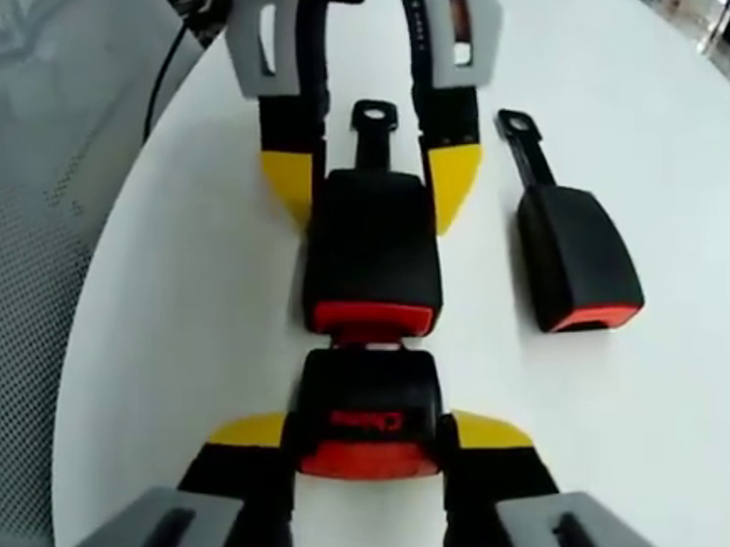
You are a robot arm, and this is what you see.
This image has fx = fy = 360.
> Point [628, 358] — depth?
About 143 millimeters.
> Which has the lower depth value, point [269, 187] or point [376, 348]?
Point [376, 348].
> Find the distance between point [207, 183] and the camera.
About 180 millimeters.
